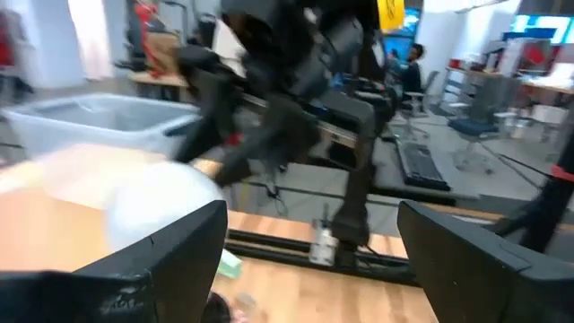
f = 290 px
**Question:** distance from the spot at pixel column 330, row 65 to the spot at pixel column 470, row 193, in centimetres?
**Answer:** roughly 93.1 centimetres

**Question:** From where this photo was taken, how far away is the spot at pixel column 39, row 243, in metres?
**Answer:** roughly 0.684 metres

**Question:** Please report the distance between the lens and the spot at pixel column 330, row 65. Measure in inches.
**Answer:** roughly 10.8 inches

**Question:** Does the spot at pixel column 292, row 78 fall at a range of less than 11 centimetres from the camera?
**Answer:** no

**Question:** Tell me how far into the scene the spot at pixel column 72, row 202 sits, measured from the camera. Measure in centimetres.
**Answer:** roughly 83.6 centimetres

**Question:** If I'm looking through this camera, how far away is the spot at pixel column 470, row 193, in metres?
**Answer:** roughly 0.979 metres

